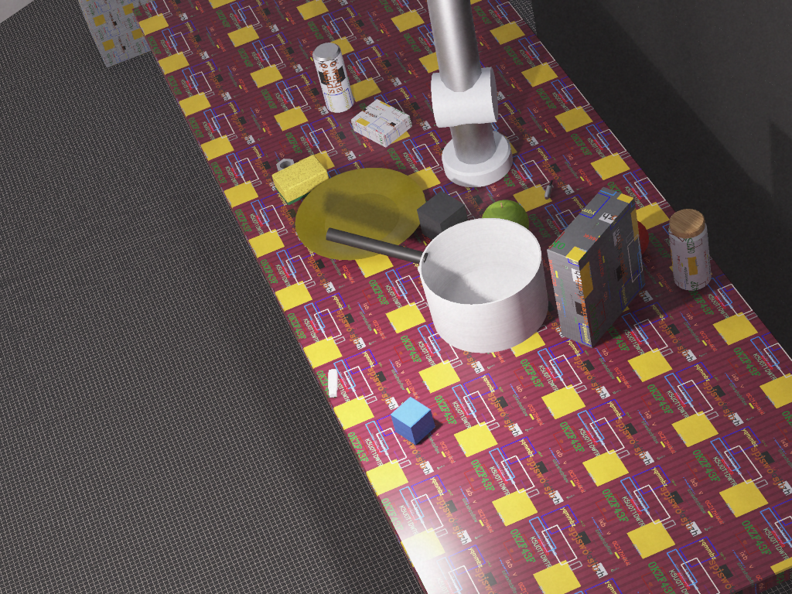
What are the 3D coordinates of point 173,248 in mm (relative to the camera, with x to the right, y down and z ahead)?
(-532, -116, 4407)

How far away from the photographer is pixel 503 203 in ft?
10.250

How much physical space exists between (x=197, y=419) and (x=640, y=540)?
1543 mm

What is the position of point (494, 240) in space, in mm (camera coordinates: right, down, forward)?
(165, -95, 3076)

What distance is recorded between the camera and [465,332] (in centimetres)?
296.7

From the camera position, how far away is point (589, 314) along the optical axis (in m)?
2.911

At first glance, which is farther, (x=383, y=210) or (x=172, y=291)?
(x=172, y=291)

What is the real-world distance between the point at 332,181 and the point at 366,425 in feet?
1.891

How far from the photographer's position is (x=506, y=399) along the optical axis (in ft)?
9.571

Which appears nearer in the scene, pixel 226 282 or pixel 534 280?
pixel 534 280

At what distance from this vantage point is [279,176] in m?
3.338

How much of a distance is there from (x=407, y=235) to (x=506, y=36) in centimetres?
57.4

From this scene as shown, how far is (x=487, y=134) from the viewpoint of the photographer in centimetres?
323.4

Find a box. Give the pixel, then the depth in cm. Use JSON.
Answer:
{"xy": [381, 123], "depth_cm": 340.3}

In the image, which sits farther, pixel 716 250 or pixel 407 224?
pixel 716 250

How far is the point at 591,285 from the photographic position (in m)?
2.881

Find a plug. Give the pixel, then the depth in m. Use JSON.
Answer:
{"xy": [332, 383], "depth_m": 2.992}

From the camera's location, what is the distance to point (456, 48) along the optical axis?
122.39 inches

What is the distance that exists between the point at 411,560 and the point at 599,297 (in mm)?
526
